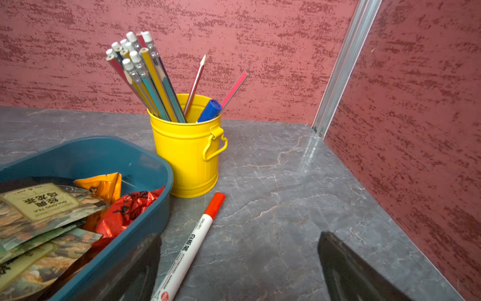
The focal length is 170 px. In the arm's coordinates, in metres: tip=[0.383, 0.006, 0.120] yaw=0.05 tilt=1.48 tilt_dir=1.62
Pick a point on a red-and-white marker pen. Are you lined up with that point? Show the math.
Red-and-white marker pen: pixel (192, 245)
Spot straight below the gripper: below the image
Error right in the image ~ -0.044 m
Error up in the image ~ 0.049 m
Image right, in the arm's axes = (cos(yaw), sin(yaw)) = (cos(0.05), sin(0.05)) = (0.999, 0.050)
Image up, in the arm's axes = (-sin(yaw), cos(yaw)) = (-0.050, 0.999)
Move = error right * image right + error up * image up = -0.044 * (0.999, 0.050) + 0.049 * (-0.050, 0.999) = (-0.046, 0.047) m
New position = tip + move = (0.383, 0.006) + (-0.046, 0.047) = (0.337, 0.053) m
Length of the move = sqrt((-0.046)**2 + 0.047**2) = 0.066 m
Lined up (within 0.02 m)? 0.066 >= 0.02, so no
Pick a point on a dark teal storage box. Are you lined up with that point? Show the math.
Dark teal storage box: pixel (90, 156)
Spot straight below the gripper: below the image
Error right in the image ~ -0.201 m
Error up in the image ~ 0.135 m
Image right, in the arm's axes = (cos(yaw), sin(yaw)) = (cos(0.05), sin(0.05)) = (0.999, 0.050)
Image up, in the arm's axes = (-sin(yaw), cos(yaw)) = (-0.050, 0.999)
Move = error right * image right + error up * image up = -0.201 * (0.999, 0.050) + 0.135 * (-0.050, 0.999) = (-0.208, 0.125) m
New position = tip + move = (0.383, 0.006) + (-0.208, 0.125) = (0.175, 0.131) m
Length of the move = sqrt((-0.208)**2 + 0.125**2) = 0.243 m
Lined up (within 0.02 m)? 0.243 >= 0.02, so no
